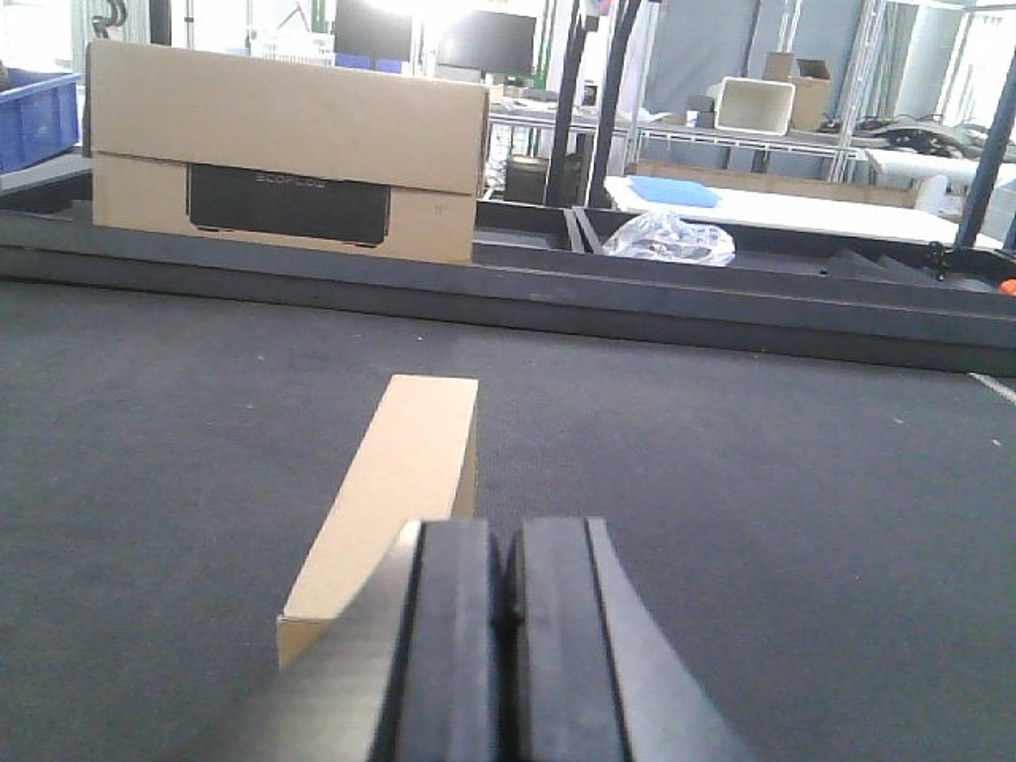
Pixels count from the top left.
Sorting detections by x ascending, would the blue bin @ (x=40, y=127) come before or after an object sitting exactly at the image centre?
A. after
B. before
B. before

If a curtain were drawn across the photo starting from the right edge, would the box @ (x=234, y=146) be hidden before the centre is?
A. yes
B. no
B. no

